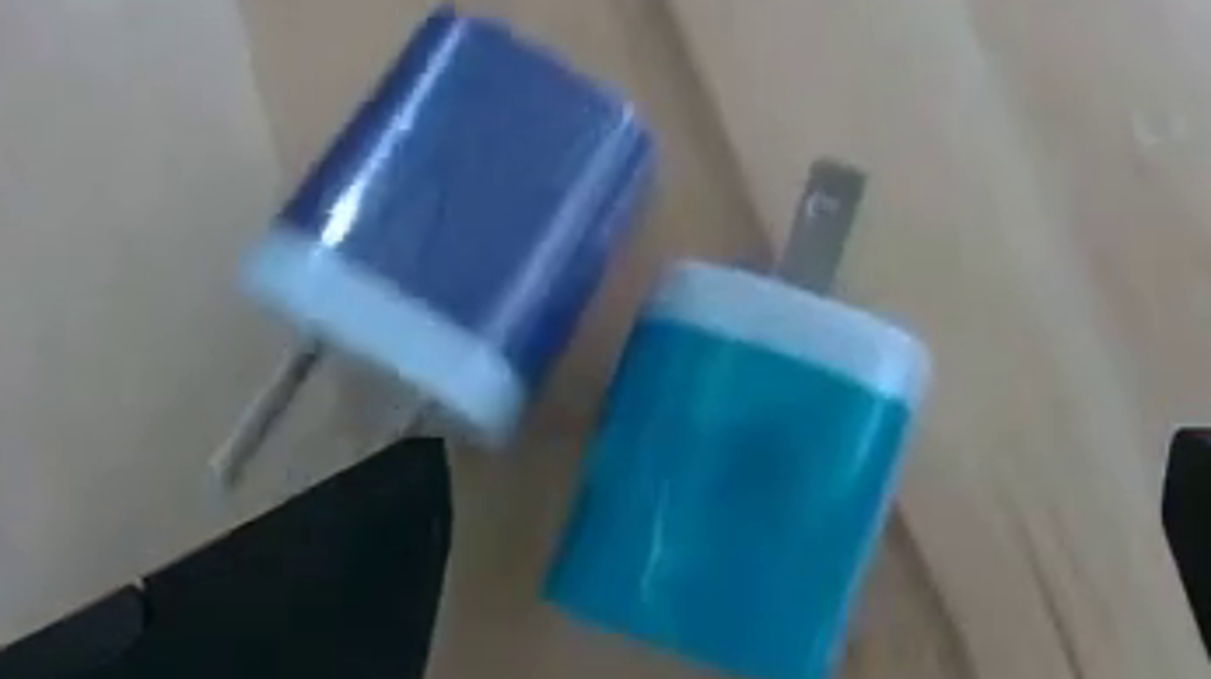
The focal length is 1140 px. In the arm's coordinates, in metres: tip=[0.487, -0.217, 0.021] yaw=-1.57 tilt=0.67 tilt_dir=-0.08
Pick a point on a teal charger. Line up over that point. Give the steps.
Teal charger: pixel (740, 481)
Spot straight below the gripper: (839, 496)
Error right in the picture ≈ -0.010 m
Error up in the picture ≈ 0.000 m
Picture right, in the arm's axes = (cos(yaw), sin(yaw)) = (cos(-1.57), sin(-1.57)) = (0.001, -1.000)
Picture up, in the arm's axes = (-sin(yaw), cos(yaw)) = (1.000, 0.001)
Move = error right · picture right + error up · picture up = -0.010 · (0.001, -1.000) + 0.000 · (1.000, 0.001) = (0.000, 0.010) m
New position = tip + move = (0.487, -0.217) + (0.000, 0.010) = (0.487, -0.207) m
Distance to move = √(0.000² + 0.010²) = 0.010 m
Lined up already (within 0.02 m)? 0.010 < 0.02, so yes
